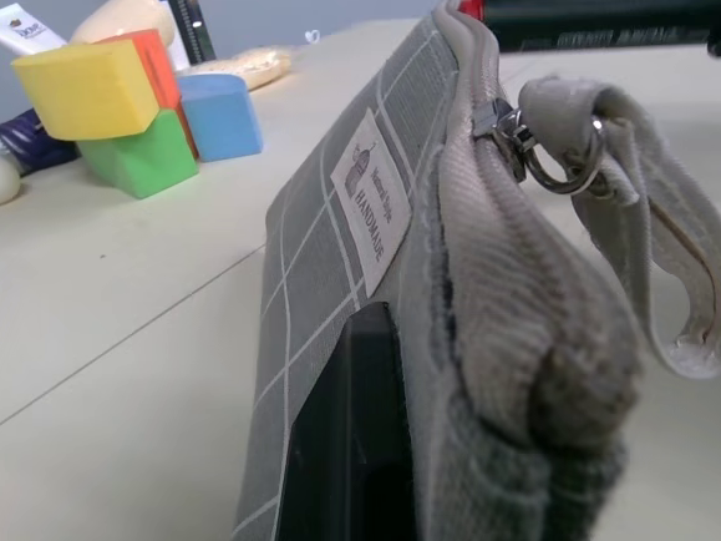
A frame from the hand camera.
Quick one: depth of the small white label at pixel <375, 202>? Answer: It's 12.8 centimetres away.
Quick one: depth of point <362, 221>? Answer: It's 13.0 centimetres away.
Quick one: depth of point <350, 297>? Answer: It's 12.2 centimetres away.
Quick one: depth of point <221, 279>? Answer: It's 24.9 centimetres away.
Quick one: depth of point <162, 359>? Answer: It's 20.5 centimetres away.
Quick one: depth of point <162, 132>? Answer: It's 35.2 centimetres away.
